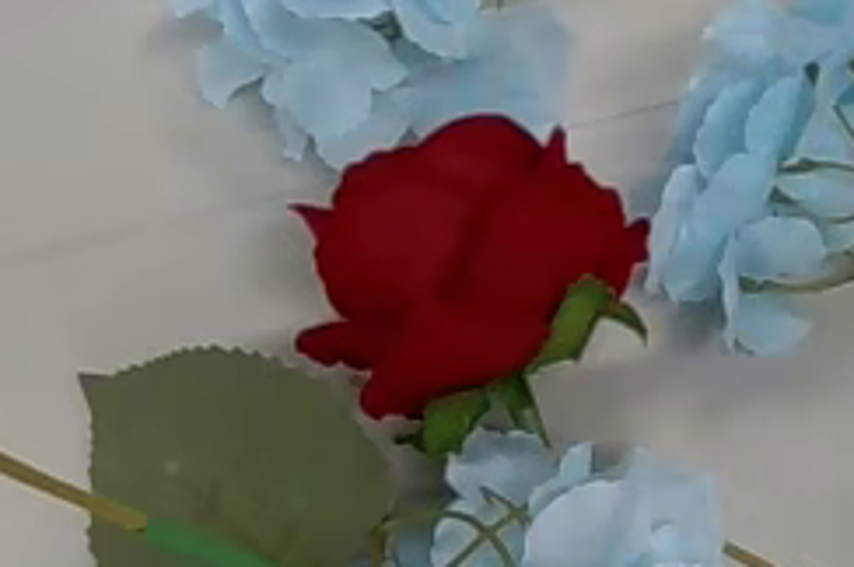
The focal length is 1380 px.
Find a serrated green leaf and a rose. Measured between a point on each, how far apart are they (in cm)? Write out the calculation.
Serrated green leaf: at (253, 449), depth: about 33.5 cm
Rose: at (456, 257), depth: about 31.7 cm
Difference in the image plane: about 6.7 cm
Depth difference = 33.5 - 31.7 = 1.8 cm
Straight-line distance = sqrt(difference in the image plane^2 + depth difference^2) = sqrt(6.7^2 + 1.8^2) = 6.9 cm
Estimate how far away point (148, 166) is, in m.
0.415
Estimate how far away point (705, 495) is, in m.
0.332
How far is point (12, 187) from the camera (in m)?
0.416
